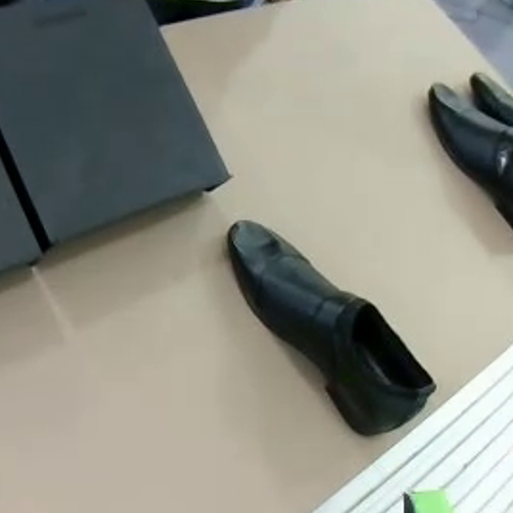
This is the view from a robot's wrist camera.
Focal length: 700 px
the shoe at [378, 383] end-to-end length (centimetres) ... 27.2
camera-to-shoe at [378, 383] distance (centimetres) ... 64.3
